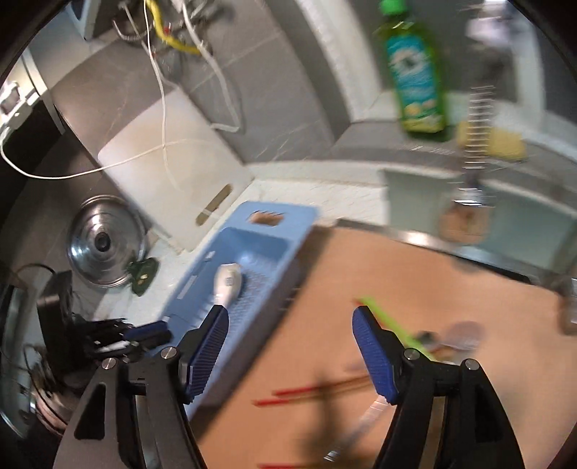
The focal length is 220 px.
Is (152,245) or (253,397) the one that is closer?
(253,397)

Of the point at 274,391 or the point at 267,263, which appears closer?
the point at 274,391

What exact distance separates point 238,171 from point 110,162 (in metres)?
0.352

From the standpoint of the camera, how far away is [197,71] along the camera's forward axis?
0.358m

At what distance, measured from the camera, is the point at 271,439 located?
18.5 centimetres

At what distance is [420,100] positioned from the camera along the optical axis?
0.231 metres

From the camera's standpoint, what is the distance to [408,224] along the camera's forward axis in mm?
303

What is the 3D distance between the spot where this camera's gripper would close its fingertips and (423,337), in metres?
0.149

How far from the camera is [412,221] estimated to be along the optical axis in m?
0.294

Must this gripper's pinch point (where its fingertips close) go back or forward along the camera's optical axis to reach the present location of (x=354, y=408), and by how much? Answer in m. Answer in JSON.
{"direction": "forward", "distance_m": 0.048}

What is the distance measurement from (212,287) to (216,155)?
1.163 ft

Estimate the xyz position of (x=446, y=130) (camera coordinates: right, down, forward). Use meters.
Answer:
(0.259, -0.198, 0.260)

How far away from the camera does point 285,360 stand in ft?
0.817

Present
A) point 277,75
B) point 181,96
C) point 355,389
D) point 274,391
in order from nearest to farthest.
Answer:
point 355,389 → point 274,391 → point 277,75 → point 181,96

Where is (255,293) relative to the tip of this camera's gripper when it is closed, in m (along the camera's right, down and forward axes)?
(-0.058, 0.034, 0.231)

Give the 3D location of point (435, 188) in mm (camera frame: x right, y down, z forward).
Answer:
(183, -78, 228)

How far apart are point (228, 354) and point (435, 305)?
9.33 inches

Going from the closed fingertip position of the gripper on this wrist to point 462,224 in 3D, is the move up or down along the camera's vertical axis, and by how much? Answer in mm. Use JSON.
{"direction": "up", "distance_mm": 59}

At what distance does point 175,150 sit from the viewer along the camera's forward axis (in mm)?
454

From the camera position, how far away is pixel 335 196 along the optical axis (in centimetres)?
43.0

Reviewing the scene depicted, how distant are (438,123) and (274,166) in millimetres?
396

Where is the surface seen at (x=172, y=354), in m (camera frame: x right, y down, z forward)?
(-0.046, 0.041, 0.072)

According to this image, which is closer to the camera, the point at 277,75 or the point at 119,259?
the point at 277,75

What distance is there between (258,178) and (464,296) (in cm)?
57.2

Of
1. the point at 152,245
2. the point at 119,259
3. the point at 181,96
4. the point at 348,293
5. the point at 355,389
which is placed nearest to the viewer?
the point at 355,389

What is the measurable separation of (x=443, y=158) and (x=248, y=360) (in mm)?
416

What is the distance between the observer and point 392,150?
0.324 m
